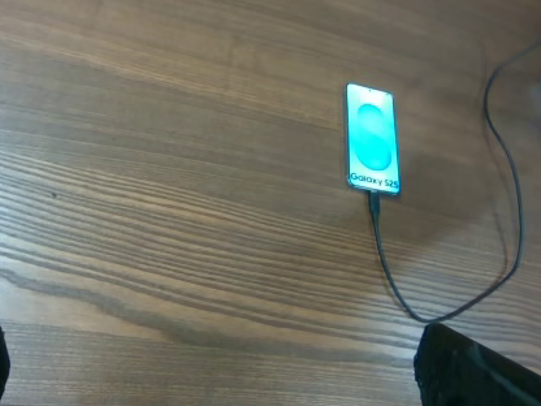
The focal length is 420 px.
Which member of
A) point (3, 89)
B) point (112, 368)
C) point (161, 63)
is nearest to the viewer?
point (112, 368)

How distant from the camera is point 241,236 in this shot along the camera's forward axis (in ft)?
1.438

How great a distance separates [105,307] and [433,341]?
1.095ft

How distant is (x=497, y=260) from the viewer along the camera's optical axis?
1.826ft

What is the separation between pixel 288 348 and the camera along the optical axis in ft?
1.376

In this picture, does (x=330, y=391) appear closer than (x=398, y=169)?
Yes

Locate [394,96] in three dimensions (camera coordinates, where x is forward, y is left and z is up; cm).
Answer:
(58.8, -16.4, 14.2)

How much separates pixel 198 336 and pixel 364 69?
41.0 cm

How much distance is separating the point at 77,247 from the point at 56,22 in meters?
0.258

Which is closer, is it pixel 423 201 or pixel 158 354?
pixel 158 354

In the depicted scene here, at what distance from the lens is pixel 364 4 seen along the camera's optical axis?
2.065ft

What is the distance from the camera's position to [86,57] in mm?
437

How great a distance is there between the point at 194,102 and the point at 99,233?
0.183 m

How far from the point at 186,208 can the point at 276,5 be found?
31.9 centimetres

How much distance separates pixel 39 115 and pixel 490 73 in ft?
2.094

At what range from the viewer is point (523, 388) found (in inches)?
2.79

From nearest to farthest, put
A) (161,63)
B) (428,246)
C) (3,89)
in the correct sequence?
(3,89) → (161,63) → (428,246)

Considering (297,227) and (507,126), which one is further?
(507,126)

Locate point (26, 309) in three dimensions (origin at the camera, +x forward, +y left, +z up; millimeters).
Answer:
(341, 211, -92)

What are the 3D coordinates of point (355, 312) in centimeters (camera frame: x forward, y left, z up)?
(46.0, -8.7, -11.6)

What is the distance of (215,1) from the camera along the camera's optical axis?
0.530 meters

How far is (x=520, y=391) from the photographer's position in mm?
71

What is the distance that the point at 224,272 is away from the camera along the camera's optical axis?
0.419 m
